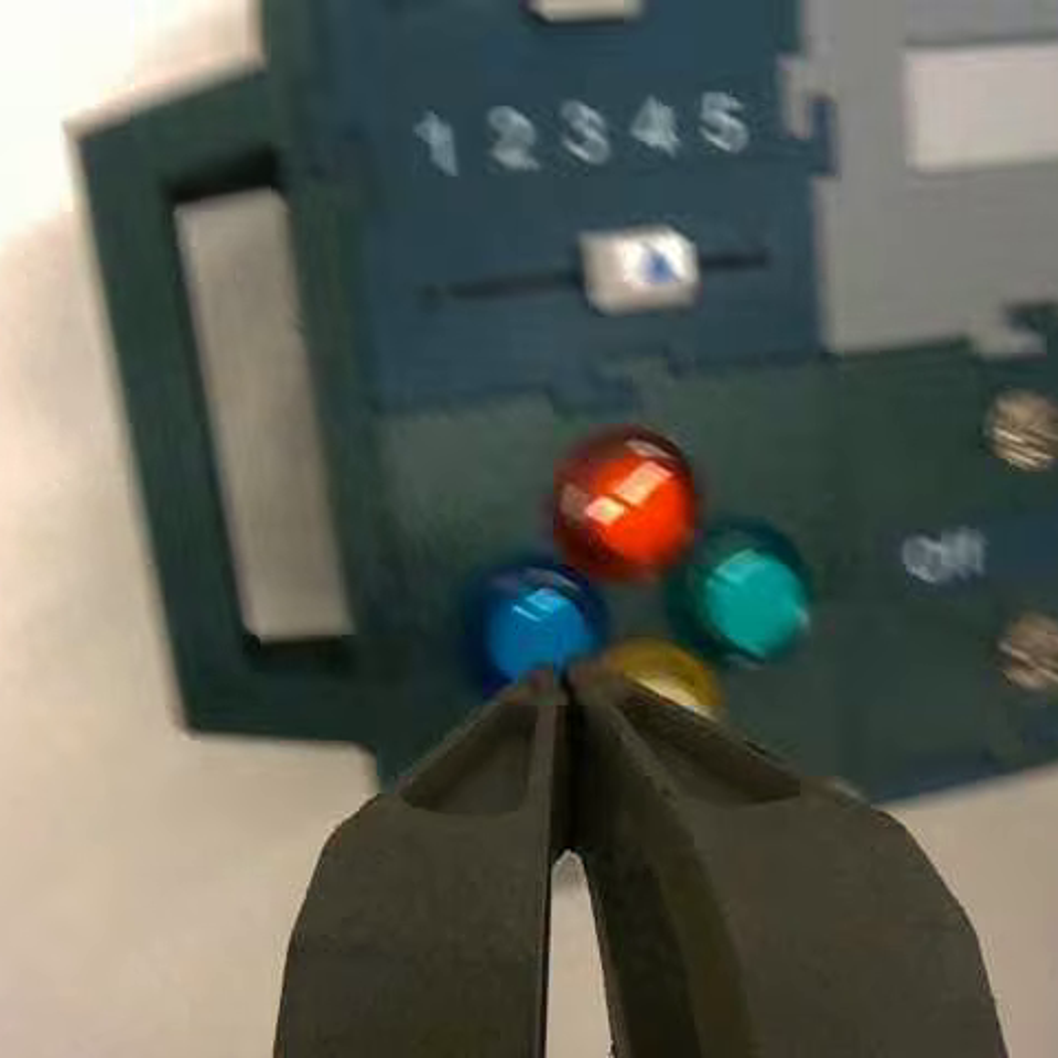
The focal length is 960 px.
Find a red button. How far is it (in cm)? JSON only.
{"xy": [627, 505], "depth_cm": 19.3}
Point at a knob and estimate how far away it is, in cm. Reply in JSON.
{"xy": [1034, 435], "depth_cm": 22.3}
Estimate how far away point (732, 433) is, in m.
0.206
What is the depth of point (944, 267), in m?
0.212
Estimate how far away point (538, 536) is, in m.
0.200
